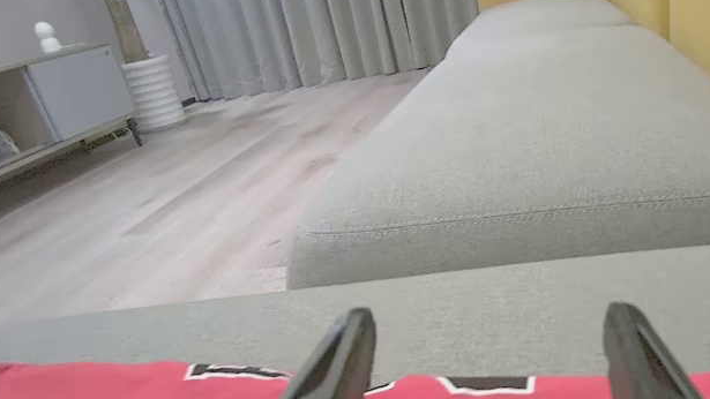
**If you measured straight from the surface at <230, 141> to the surface at <346, 110> with a ruler, what would you get? Answer in a sentence.**
Between the surface at <230, 141> and the surface at <346, 110>, the distance is 55.8 cm.

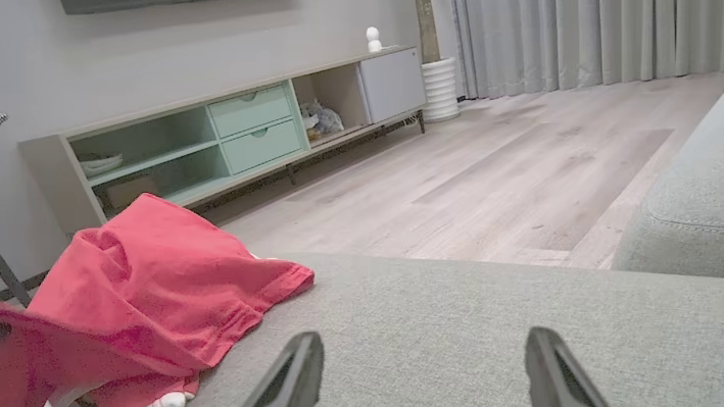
**If you measured straight from the surface at <213, 141> to the surface at <469, 63> with a ruler, what would you get? Answer in a sentence.**
Between the surface at <213, 141> and the surface at <469, 63>, the distance is 243.7 cm.

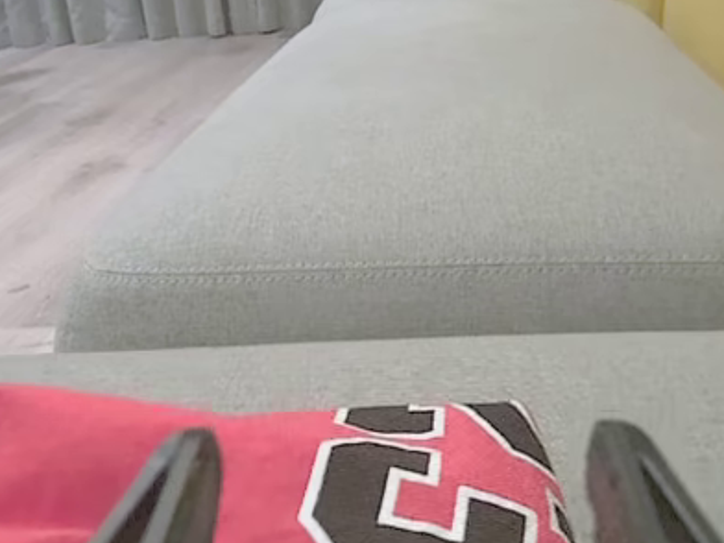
**If you measured straight from the surface at <530, 538> to the surface at <39, 34> with a ruler, what would you get? Answer in a sentence.**
Between the surface at <530, 538> and the surface at <39, 34>, the distance is 393.1 cm.

